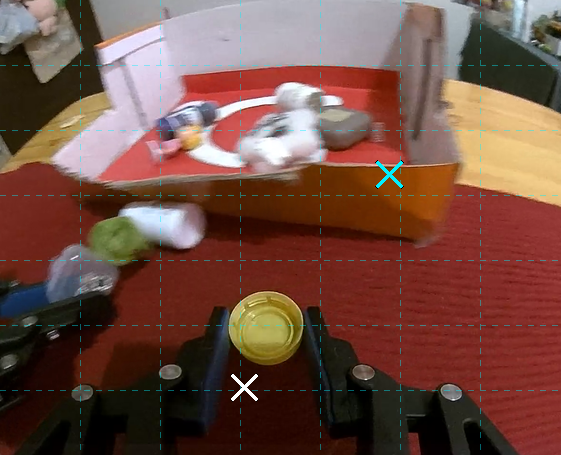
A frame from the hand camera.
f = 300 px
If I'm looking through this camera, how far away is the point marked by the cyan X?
around 11.5 centimetres
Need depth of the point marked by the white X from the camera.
around 11.2 centimetres
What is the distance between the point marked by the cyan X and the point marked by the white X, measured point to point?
around 10.9 centimetres
